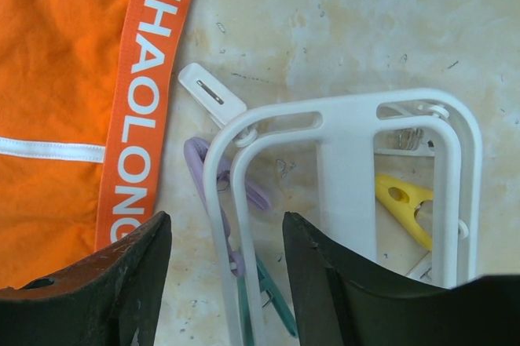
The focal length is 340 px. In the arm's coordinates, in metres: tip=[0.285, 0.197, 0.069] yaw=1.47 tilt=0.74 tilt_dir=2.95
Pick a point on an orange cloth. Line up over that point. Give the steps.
Orange cloth: at (11, 45)
Spot straight below the gripper: (227, 219)
Gap right in the image ≈ -0.106 m
Gap up in the image ≈ 0.081 m
Image right, in the arm's axes = (cos(yaw), sin(yaw)) = (cos(1.47), sin(1.47)) = (0.101, 0.995)
Image up, in the arm's axes = (-sin(yaw), cos(yaw)) = (-0.995, 0.101)
Move = gap right × image right + gap up × image up = -0.106 × (0.101, 0.995) + 0.081 × (-0.995, 0.101) = (-0.091, -0.097) m
New position = tip + move = (0.285, 0.197) + (-0.091, -0.097) = (0.194, 0.100) m
Length of the move = √((-0.091)² + (-0.097)²) = 0.133 m
Lined up before moving (within 0.02 m)? 0.133 ≥ 0.02, so no
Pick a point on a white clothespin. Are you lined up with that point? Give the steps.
White clothespin: at (210, 93)
Spot straight below the gripper: (227, 219)
Gap right in the image ≈ -0.007 m
Gap up in the image ≈ 0.059 m
Image right, in the arm's axes = (cos(yaw), sin(yaw)) = (cos(1.47), sin(1.47)) = (0.101, 0.995)
Image up, in the arm's axes = (-sin(yaw), cos(yaw)) = (-0.995, 0.101)
Move = gap right × image right + gap up × image up = -0.007 × (0.101, 0.995) + 0.059 × (-0.995, 0.101) = (-0.059, -0.001) m
New position = tip + move = (0.285, 0.197) + (-0.059, -0.001) = (0.226, 0.196) m
Length of the move = √((-0.059)² + (-0.001)²) = 0.059 m
Lined up (within 0.02 m)? 0.059 ≥ 0.02, so no
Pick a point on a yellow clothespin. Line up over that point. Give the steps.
Yellow clothespin: at (400, 195)
Spot straight below the gripper: (227, 219)
Gap right in the image ≈ 0.105 m
Gap up in the image ≈ 0.002 m
Image right, in the arm's axes = (cos(yaw), sin(yaw)) = (cos(1.47), sin(1.47)) = (0.101, 0.995)
Image up, in the arm's axes = (-sin(yaw), cos(yaw)) = (-0.995, 0.101)
Move = gap right × image right + gap up × image up = 0.105 × (0.101, 0.995) + 0.002 × (-0.995, 0.101) = (0.009, 0.105) m
New position = tip + move = (0.285, 0.197) + (0.009, 0.105) = (0.294, 0.302) m
Length of the move = √(0.009² + 0.105²) = 0.105 m
Lined up before moving (within 0.02 m)? 0.105 ≥ 0.02, so no
